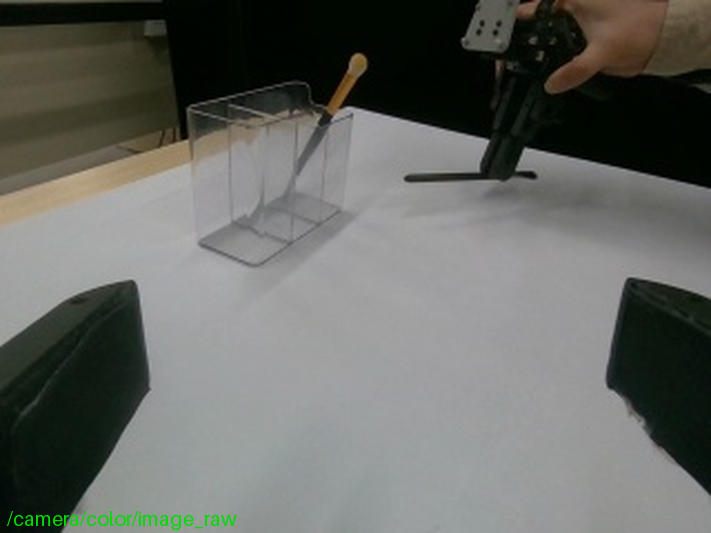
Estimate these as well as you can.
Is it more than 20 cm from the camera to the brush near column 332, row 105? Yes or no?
Yes.
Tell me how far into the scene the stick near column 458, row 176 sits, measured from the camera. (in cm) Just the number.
49.5
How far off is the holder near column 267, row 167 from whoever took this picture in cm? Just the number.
30.6
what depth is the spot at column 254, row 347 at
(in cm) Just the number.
26.8
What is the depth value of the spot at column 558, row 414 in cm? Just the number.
25.3
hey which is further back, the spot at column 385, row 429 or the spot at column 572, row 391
spot at column 572, row 391
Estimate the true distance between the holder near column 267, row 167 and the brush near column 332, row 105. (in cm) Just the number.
7.6
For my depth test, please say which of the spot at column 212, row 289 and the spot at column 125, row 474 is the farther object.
spot at column 212, row 289
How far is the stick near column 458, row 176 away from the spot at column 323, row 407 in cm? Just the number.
32.7
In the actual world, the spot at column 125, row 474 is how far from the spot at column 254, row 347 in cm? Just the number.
9.3
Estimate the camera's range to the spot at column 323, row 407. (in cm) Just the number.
23.7
